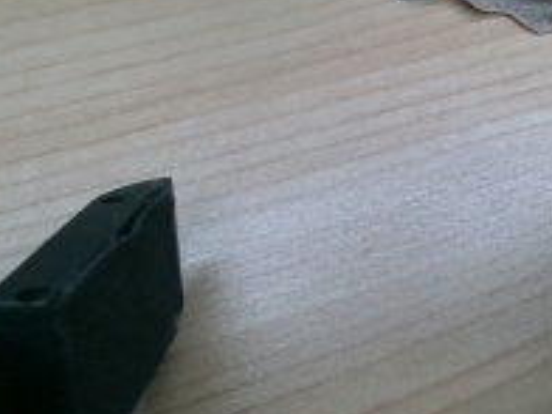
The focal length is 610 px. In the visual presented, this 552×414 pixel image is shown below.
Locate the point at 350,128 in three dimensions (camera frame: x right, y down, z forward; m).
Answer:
(0.015, -0.015, 0.118)

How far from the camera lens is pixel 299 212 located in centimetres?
11.1

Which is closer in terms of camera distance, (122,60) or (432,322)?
(432,322)

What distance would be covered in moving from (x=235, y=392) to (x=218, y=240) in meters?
0.03

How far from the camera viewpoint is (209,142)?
0.392ft

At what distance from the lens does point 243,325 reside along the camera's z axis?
0.336 ft

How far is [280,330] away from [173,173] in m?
0.04

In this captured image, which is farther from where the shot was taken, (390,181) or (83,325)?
(390,181)

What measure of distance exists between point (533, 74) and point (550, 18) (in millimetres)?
17

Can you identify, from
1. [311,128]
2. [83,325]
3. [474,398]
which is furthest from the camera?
[311,128]

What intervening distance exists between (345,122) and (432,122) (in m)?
0.02

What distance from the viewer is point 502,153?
11.2 centimetres

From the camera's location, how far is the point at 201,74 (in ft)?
0.42

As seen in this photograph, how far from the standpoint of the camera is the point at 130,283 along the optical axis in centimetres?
7.7

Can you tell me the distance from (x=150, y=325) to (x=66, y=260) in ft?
0.06

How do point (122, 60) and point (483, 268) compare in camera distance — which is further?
point (122, 60)

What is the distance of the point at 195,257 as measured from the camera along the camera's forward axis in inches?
4.28

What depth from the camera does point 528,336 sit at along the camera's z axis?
0.316ft

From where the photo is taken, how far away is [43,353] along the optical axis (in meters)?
0.06

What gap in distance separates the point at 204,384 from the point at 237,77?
6.1 cm

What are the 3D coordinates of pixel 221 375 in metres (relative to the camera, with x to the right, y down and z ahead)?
(-0.008, 0.027, 0.099)

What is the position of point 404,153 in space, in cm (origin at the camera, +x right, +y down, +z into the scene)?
(2.5, -1.0, 11.4)

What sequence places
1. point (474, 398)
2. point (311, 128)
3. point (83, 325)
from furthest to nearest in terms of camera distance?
point (311, 128), point (474, 398), point (83, 325)
